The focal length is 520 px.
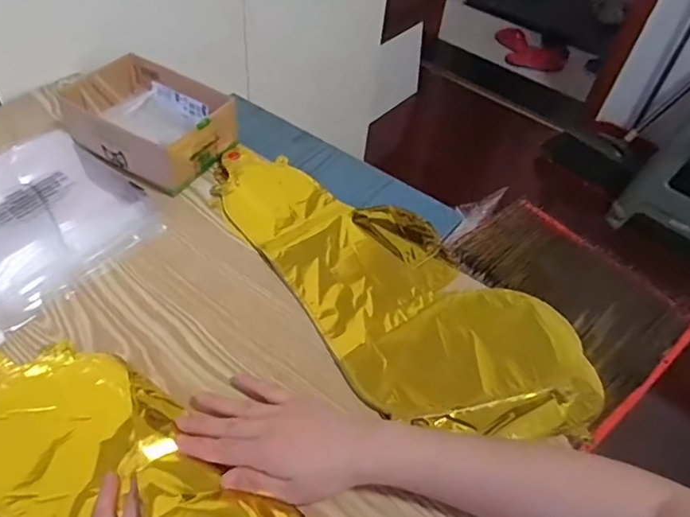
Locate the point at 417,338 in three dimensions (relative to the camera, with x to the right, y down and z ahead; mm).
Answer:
(67, 75, 497)

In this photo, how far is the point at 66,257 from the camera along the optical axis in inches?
21.03

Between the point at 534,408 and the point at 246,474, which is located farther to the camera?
the point at 534,408

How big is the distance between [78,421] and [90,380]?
0.120ft

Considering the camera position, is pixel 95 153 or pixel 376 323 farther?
pixel 95 153

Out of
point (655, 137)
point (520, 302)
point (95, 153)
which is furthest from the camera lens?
point (655, 137)

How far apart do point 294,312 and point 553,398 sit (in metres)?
0.25

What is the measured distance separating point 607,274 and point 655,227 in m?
1.08

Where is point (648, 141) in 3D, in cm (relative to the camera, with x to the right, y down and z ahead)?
(105.8, -41.2, 190.7)

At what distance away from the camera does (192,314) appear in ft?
1.65

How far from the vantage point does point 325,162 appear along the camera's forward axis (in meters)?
0.72

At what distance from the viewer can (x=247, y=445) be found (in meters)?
0.39

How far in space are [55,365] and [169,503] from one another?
17.5 centimetres

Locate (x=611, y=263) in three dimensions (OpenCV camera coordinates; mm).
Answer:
(472, 9, 962)

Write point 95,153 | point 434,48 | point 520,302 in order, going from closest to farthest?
point 520,302 → point 95,153 → point 434,48

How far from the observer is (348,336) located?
19.51 inches

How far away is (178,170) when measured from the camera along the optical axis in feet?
1.93

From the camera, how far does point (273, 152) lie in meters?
0.72

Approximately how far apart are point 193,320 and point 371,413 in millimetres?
191

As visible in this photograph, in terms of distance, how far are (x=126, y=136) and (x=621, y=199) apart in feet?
6.18

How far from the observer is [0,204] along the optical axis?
0.57m

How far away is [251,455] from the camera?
389mm
